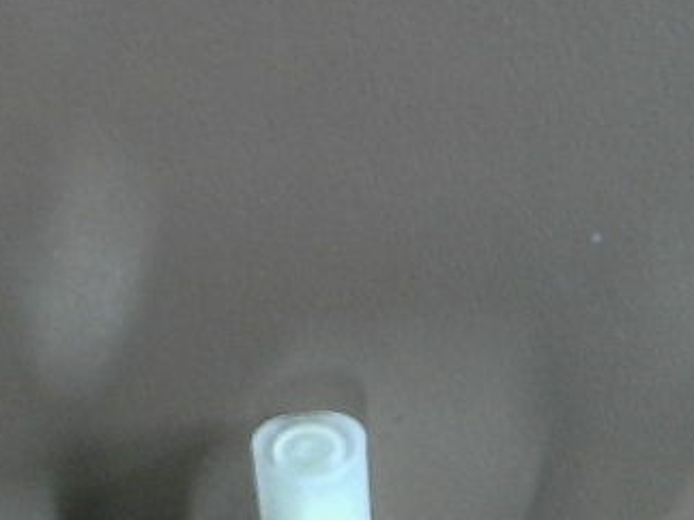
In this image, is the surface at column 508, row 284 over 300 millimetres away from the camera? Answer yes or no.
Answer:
No
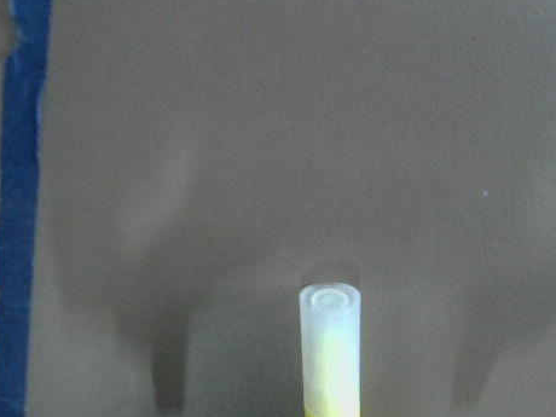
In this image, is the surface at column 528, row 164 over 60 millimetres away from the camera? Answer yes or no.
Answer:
Yes
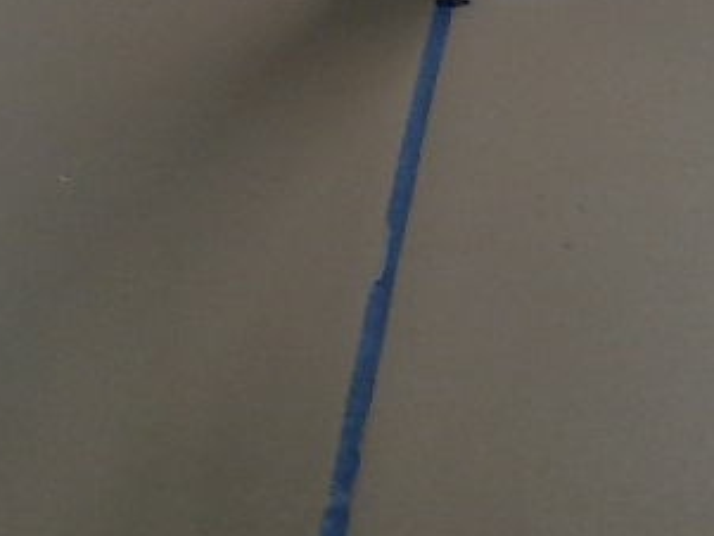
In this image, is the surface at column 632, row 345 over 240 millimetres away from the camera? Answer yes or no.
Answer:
Yes
